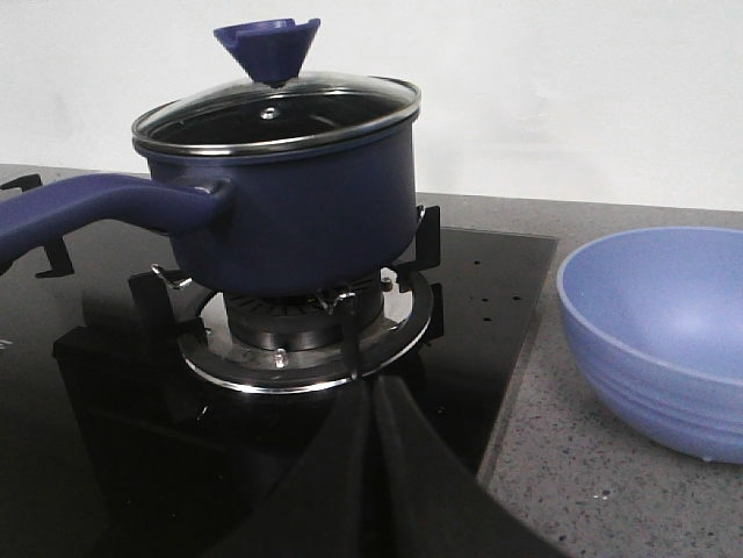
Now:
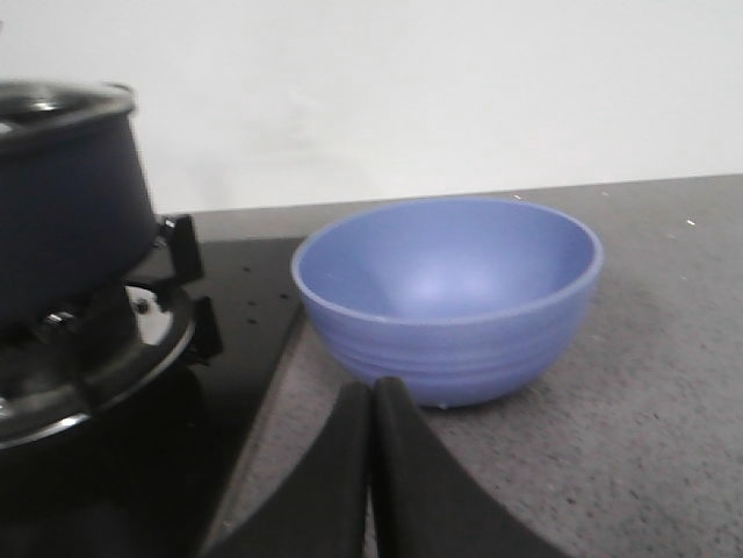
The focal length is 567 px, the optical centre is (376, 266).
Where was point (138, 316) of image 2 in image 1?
[383, 294]
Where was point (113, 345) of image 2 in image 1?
[366, 319]
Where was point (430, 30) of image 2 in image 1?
[708, 28]
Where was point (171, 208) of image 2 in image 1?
hidden
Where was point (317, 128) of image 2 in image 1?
[557, 123]
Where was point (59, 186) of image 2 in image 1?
[361, 183]
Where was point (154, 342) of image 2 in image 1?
[400, 322]
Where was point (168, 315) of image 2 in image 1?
[411, 299]
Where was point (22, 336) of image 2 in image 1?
[305, 302]
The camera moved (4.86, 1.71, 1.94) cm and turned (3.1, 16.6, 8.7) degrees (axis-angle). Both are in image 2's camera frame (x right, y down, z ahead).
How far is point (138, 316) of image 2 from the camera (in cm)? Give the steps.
In image 1: (383, 294)
Lens distortion: small
Without the rotation = (383, 294) rotated by (-3.1, -16.6, -8.7) degrees = (222, 338)
Parallax in x = 222 - 138 = 84 px
Pixels from centre = 222 - 376 = -154 px
Depth = (focal length * move right - pixels from centre * move ahead) / parallax = (567 * 4.86 - (-154) * 1.94) / 84 = (2755.62 - (-298.76)) / 84 = 3054.38 / 84 = 36.4 cm
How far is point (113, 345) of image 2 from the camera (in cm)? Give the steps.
In image 1: (366, 319)
Lens distortion: small
Without the rotation = (366, 319) rotated by (-3.1, -16.6, -8.7) degrees = (207, 367)
Parallax in x = 207 - 113 = 94 px
Pixels from centre = 207 - 376 = -169 px
Depth = (focal length * move right - pixels from centre * move ahead) / parallax = (567 * 4.86 - (-169) * 1.94) / 94 = (2755.62 - (-327.86)) / 94 = 3083.48 / 94 = 32.8 cm
